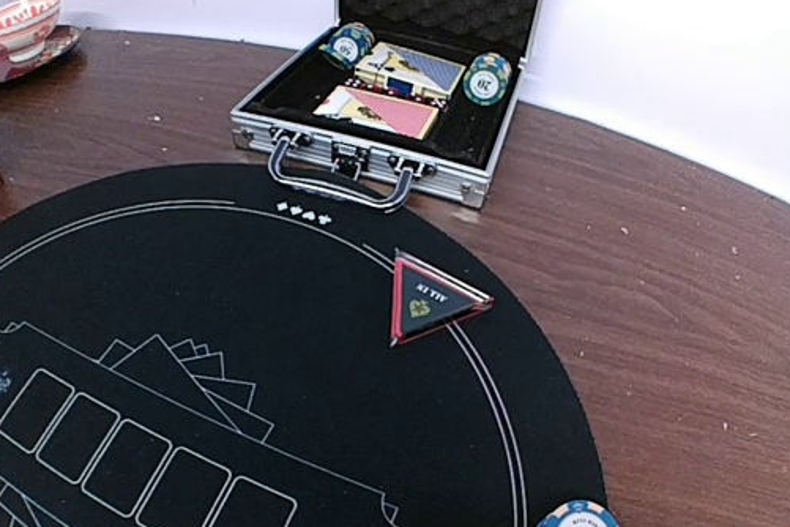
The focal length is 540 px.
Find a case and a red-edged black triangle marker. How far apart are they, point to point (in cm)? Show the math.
Case: at (458, 8), depth ≈ 45.5 cm
Red-edged black triangle marker: at (432, 300), depth ≈ 31.7 cm
Gap in the image plane ≈ 29.5 cm
Depth gap = 45.5 - 31.7 = 13.8 cm
Straight-line distance = sqrt(gap in the image plane^2 + depth gap^2) = sqrt(29.5^2 + 13.8^2) = 32.6 cm
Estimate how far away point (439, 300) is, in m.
0.317
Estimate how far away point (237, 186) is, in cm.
36.5
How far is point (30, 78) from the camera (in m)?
0.461
